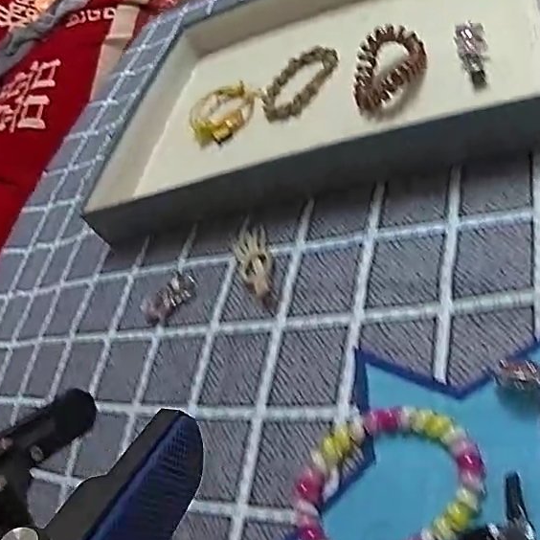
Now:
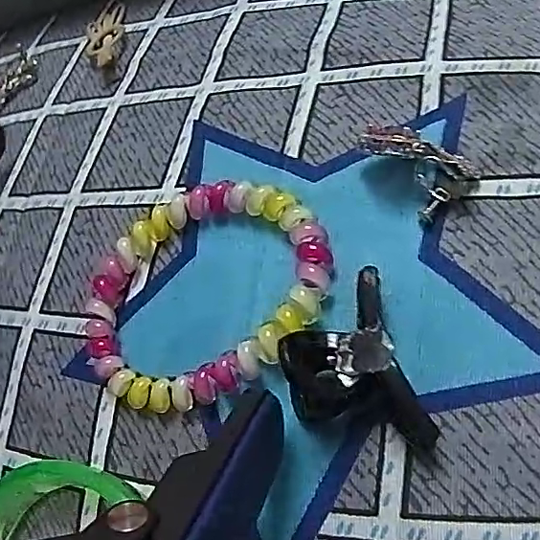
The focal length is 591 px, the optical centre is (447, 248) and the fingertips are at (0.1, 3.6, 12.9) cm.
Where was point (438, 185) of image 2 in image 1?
out of view
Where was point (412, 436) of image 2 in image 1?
out of view
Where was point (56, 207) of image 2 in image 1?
[244, 419]
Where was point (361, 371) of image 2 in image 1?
out of view
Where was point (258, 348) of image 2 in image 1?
[436, 533]
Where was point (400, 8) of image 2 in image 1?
[507, 234]
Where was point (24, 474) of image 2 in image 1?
out of view
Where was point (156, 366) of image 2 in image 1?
out of view
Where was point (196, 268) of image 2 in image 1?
[376, 472]
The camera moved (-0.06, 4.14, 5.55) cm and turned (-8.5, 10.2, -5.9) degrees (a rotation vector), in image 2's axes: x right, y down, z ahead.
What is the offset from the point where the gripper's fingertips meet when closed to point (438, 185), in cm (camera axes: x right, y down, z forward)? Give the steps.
In image 1: out of view, so can't triangulate
Depth ≈ 15.3 cm
Right of the camera = (x - centre x) · depth / focal length = (438 - 447) · 15.3 / 591 = -0.2 cm
Down from the camera = (y - centre y) · depth / focal length = (185 - 248) · 15.3 / 591 = -1.6 cm
Offset = (right, down, depth) - fingertips = (-0.2, -1.6, 15.3) - (0.1, 3.6, 12.9) = (-0.3, -5.2, 2.4) cm
Between the fingers? no
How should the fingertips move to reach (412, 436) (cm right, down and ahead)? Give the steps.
In image 1: out of view, so can't triangulate
Depth ≈ 11.9 cm
Right of the camera = (x - centre x) · depth / focal length = (412 - 447) · 11.9 / 591 = -0.7 cm
Down from the camera = (y - centre y) · depth / focal length = (436 - 248) · 11.9 / 591 = 3.8 cm
Offset = (right, down, depth) - fingertips = (-0.7, 3.8, 11.9) - (0.1, 3.6, 12.9) = (-0.8, 0.2, -1.0) cm
Between the fingers? yes
